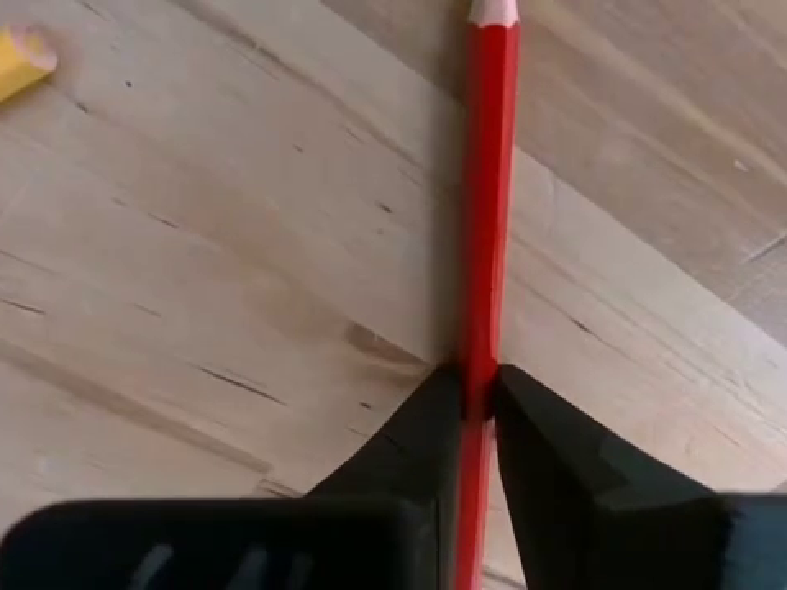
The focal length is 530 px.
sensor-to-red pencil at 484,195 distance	3.4 inches
